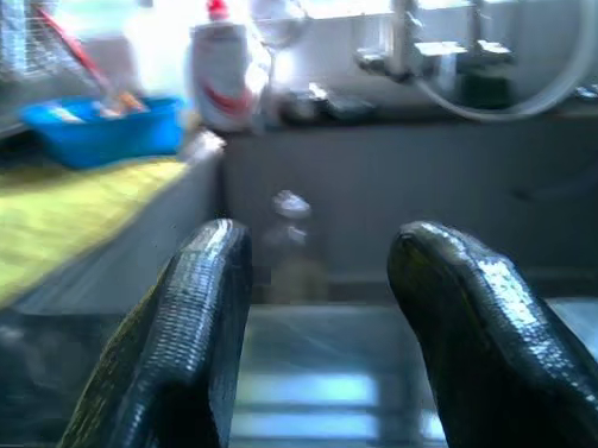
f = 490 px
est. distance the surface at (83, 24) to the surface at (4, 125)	172 mm
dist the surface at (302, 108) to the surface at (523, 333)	563 mm
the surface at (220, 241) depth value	84 mm
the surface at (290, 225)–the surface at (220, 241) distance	456 mm
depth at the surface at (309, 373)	183 mm
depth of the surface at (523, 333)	62 mm
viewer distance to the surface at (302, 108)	601 mm
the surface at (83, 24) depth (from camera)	627 mm
